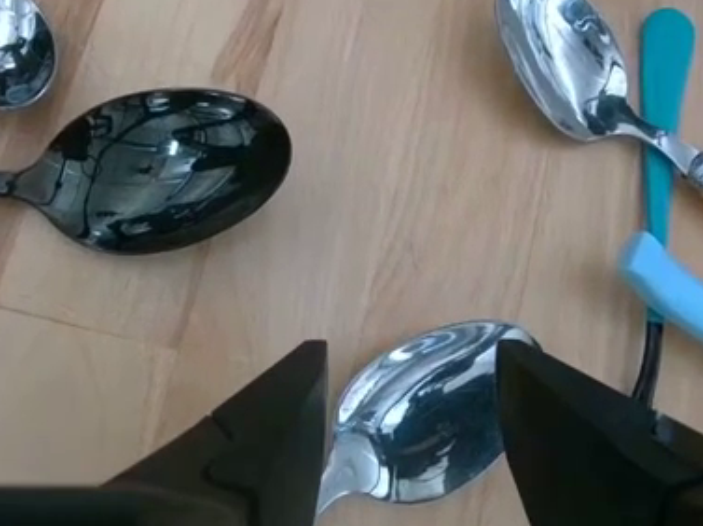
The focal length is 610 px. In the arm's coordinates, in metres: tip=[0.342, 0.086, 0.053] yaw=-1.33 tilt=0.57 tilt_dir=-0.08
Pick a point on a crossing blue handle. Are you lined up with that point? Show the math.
Crossing blue handle: pixel (662, 88)
Going straight down, the gripper lands at: (351, 364)
Error right in the picture ≈ 0.109 m
Error up in the picture ≈ 0.093 m
Picture right, in the arm's axes = (cos(yaw), sin(yaw)) = (cos(-1.33), sin(-1.33)) = (0.238, -0.971)
Picture up, in the arm's axes = (-sin(yaw), cos(yaw)) = (0.971, 0.238)
Move = error right · picture right + error up · picture up = 0.109 · (0.238, -0.971) + 0.093 · (0.971, 0.238) = (0.116, -0.084) m
Target = tip + move = (0.342, 0.086) + (0.116, -0.084) = (0.458, 0.002) m
Length of the move = √(0.116² + (-0.084)²) = 0.143 m
Lined up (within 0.02 m)? 0.143 ≥ 0.02, so no
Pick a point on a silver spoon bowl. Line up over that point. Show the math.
Silver spoon bowl: pixel (427, 392)
Going straight down, the gripper lands at: (351, 364)
Error right in the picture ≈ 0.018 m
Error up in the picture ≈ -0.007 m
Picture right, in the arm's axes = (cos(yaw), sin(yaw)) = (cos(-1.33), sin(-1.33)) = (0.238, -0.971)
Picture up, in the arm's axes = (-sin(yaw), cos(yaw)) = (0.971, 0.238)
Move = error right · picture right + error up · picture up = 0.018 · (0.238, -0.971) + (-0.007) · (0.971, 0.238) = (-0.003, -0.019) m
Target = tip + move = (0.342, 0.086) + (-0.003, -0.019) = (0.339, 0.067) m
Length of the move = √((-0.003)² + (-0.019)²) = 0.019 m
Lined up to begin with (within 0.02 m)? 0.019 < 0.02, so yes
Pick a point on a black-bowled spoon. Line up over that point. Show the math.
Black-bowled spoon: pixel (155, 170)
Going straight down, the gripper lands at: (351, 364)
Error right in the picture ≈ -0.051 m
Error up in the picture ≈ 0.044 m
Picture right, in the arm's axes = (cos(yaw), sin(yaw)) = (cos(-1.33), sin(-1.33)) = (0.238, -0.971)
Picture up, in the arm's axes = (-sin(yaw), cos(yaw)) = (0.971, 0.238)
Move = error right · picture right + error up · picture up = -0.051 · (0.238, -0.971) + 0.044 · (0.971, 0.238) = (0.031, 0.060) m
Target = tip + move = (0.342, 0.086) + (0.031, 0.060) = (0.373, 0.146) m
Length of the move = √(0.031² + 0.060²) = 0.068 m
Lined up to begin with (within 0.02 m)? 0.068 ≥ 0.02, so no
